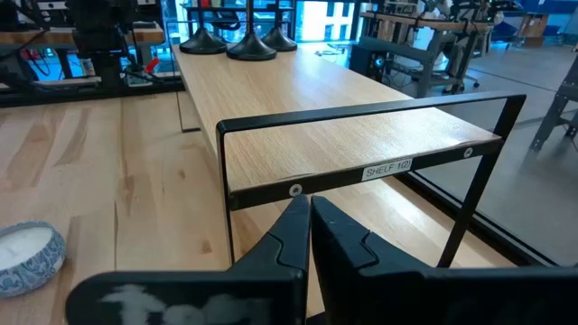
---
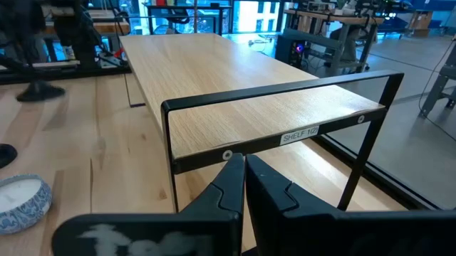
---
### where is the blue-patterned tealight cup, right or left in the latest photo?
left

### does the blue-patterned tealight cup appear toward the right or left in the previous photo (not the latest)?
left

